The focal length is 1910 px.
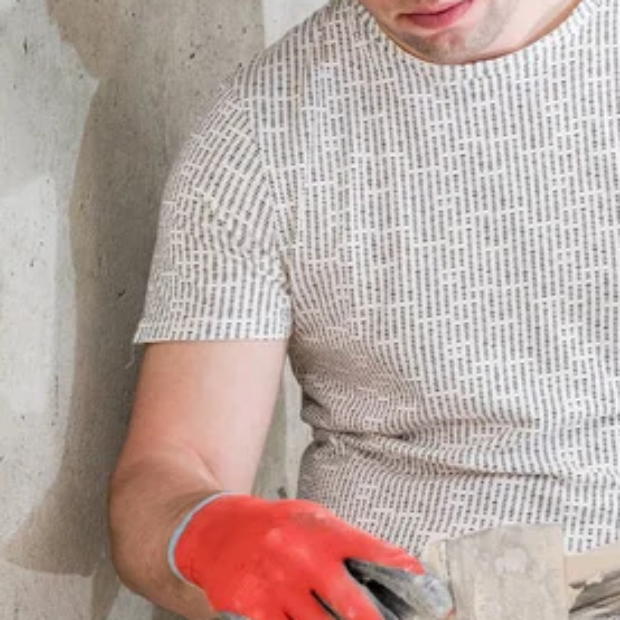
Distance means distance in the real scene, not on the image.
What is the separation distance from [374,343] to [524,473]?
204 mm

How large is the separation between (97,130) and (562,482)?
2.05 ft

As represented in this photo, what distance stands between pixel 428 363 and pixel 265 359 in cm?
17

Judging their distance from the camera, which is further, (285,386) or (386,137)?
(285,386)

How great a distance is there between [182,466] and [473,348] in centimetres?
31

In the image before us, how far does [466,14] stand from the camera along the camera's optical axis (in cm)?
186

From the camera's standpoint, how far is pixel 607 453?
191 cm

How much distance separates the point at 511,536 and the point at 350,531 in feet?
0.48

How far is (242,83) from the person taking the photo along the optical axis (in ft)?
6.72

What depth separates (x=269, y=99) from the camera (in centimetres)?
202

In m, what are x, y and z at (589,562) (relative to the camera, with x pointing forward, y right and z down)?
(1.56, 0.23, 0.21)

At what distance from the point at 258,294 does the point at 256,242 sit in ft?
0.18

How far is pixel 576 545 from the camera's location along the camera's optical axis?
186cm

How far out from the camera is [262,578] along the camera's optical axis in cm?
163

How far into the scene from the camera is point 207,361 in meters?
1.97

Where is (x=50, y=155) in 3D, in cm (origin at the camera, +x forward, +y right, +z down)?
(195, -26, -16)

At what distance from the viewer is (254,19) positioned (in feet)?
8.02

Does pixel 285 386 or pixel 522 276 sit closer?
pixel 522 276

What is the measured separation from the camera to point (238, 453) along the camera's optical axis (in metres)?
1.98

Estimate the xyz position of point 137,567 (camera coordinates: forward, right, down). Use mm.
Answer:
(1898, -170, 254)
